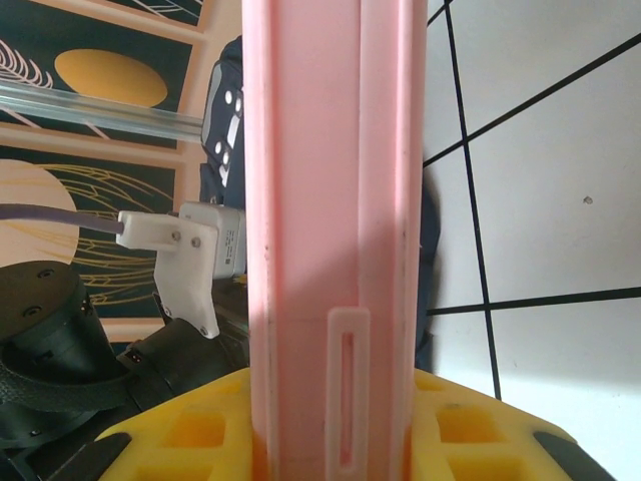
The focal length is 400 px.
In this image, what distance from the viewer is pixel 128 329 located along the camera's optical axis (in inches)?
28.38

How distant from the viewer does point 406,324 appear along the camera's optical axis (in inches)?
2.38

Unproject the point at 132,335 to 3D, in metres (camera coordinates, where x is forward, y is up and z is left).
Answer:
(0.721, -0.166, 0.344)

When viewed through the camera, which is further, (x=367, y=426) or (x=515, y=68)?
(x=515, y=68)

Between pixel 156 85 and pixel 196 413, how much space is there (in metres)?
0.77

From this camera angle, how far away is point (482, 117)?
0.23m

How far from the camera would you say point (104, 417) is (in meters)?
0.19

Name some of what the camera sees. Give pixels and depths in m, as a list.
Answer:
- pink case (331, 200): 0.058 m

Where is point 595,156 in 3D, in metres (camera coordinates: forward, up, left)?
(0.171, 0.038, -0.120)

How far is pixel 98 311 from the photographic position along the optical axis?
0.71 m

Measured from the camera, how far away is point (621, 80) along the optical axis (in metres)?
0.16

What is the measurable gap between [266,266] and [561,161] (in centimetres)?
18.0

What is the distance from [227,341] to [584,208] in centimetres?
19.9

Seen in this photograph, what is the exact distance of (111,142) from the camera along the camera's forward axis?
77.4 cm

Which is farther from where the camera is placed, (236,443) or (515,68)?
(515,68)

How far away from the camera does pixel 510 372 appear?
0.20 m

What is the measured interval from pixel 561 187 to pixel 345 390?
0.17m
